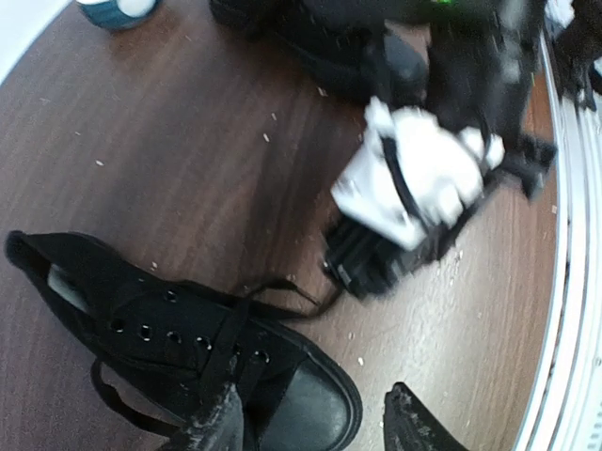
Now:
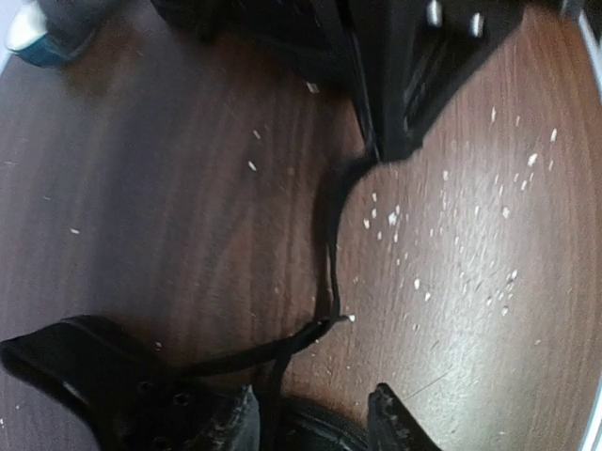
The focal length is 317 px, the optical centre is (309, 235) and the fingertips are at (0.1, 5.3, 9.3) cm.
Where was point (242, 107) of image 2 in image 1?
[265, 94]
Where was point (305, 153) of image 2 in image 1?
[308, 136]
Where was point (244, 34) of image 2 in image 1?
[279, 41]
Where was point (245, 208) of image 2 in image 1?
[255, 166]
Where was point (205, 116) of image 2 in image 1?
[235, 95]
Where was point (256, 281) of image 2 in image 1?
[252, 222]
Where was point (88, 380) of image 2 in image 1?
[89, 274]
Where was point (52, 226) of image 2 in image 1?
[77, 157]
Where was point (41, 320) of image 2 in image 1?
[43, 231]
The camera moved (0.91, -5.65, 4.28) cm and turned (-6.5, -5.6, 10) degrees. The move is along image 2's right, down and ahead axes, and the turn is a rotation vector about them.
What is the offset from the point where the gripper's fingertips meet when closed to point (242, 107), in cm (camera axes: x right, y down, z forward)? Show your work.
Same point in image 1: (265, 94)
Lens distortion: too large to triangulate
Estimated depth ≈ 19.8 cm
Right of the camera ≈ -4.5 cm
Down from the camera ≈ -8.6 cm
From the fingertips = (right, down, depth) - fingertips = (-4.5, -8.6, 19.8) - (0.1, 5.3, 9.3) = (-4.6, -13.9, 10.5) cm
Between the fingers? no
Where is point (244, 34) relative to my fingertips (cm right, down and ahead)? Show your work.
Same point in image 1: (279, 41)
Lens distortion: too large to triangulate
Estimated depth ≈ 18.8 cm
Right of the camera ≈ -4.6 cm
Down from the camera ≈ -14.1 cm
From the fingertips = (right, down, depth) - fingertips = (-4.6, -14.1, 18.8) - (0.1, 5.3, 9.3) = (-4.7, -19.4, 9.5) cm
Between the fingers? no
